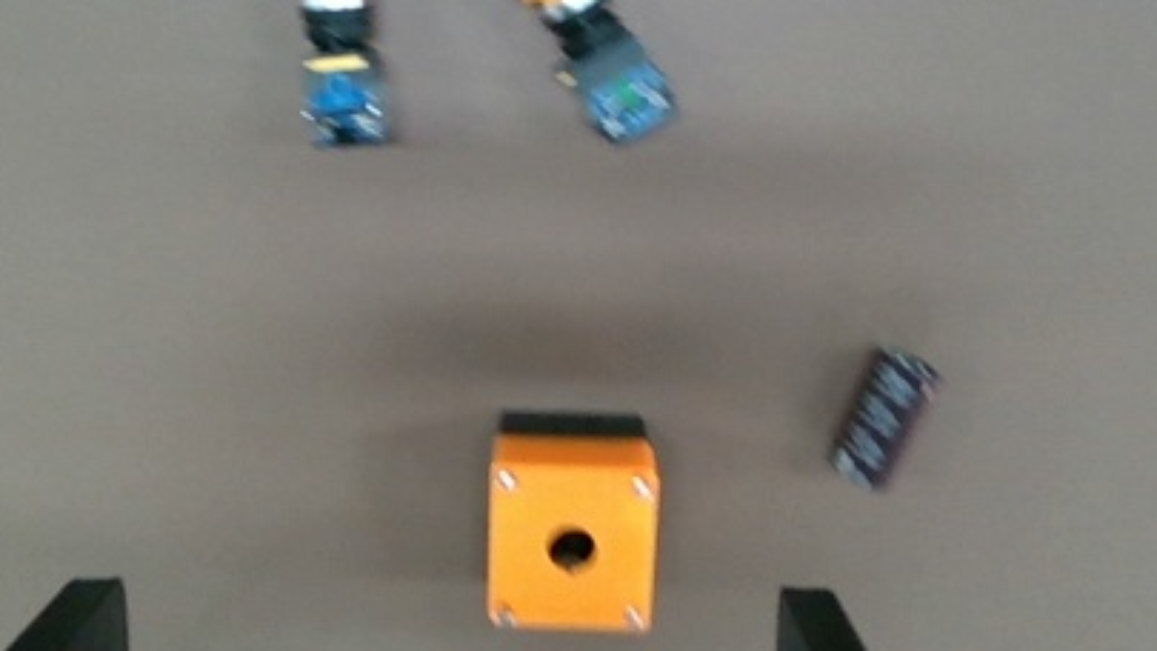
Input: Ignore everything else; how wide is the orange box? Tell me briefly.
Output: 7.6 cm, roughly.
